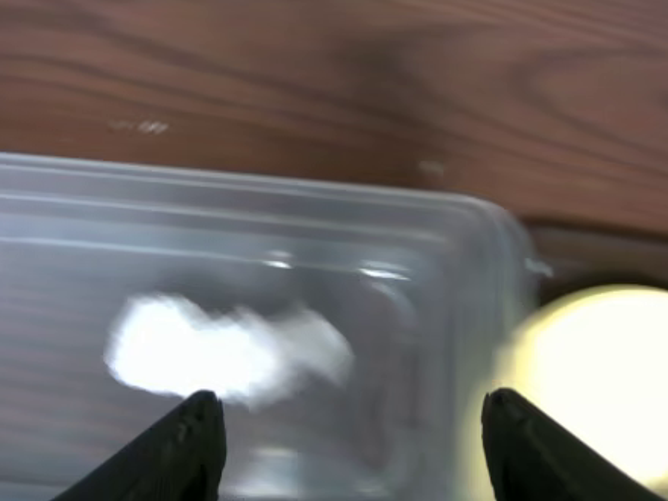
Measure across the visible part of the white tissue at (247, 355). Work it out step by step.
Real span: about 11.9 cm
Edge pixels: (111, 342), (351, 365)
Apparent span = sqrt((351 - 111)^2 + (365 - 342)^2) = 241 px
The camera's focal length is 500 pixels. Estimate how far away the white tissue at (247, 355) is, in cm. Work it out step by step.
Depth = focal length * real span / apparent span = 500 * 11.9 / 241 = 24.7 cm
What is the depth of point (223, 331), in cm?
24.3
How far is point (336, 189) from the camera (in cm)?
27.4
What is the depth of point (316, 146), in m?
0.280
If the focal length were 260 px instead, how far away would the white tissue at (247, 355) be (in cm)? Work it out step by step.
Depth = focal length * real span / apparent span = 260 * 11.9 / 241 = 12.8 cm
